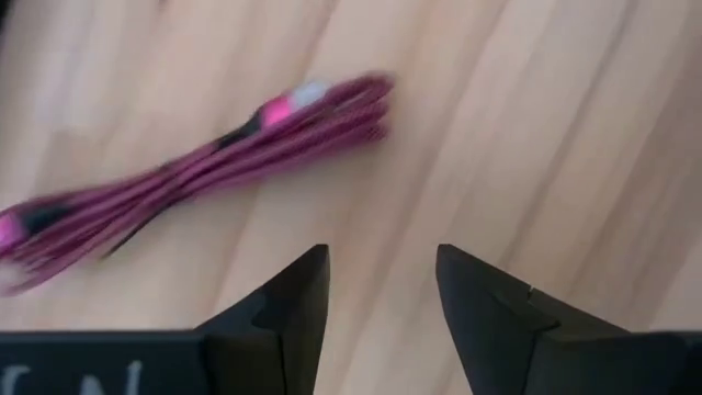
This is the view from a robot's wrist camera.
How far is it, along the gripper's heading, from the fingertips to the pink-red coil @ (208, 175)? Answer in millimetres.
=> Measured along the approach axis, the fingertips are short of the pink-red coil @ (208, 175) by 20 millimeters.
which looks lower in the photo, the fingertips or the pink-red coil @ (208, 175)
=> In the photo, the fingertips appear lower than the pink-red coil @ (208, 175).
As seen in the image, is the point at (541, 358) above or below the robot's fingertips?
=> The point at (541, 358) appears below the robot's fingertips in the image.
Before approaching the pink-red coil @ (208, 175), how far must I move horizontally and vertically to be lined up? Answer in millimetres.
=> In the plane perpendicular to the gripper's axis, the tool must move to align with the pink-red coil @ (208, 175) by 60 millimeters left and 22 millimeters up.
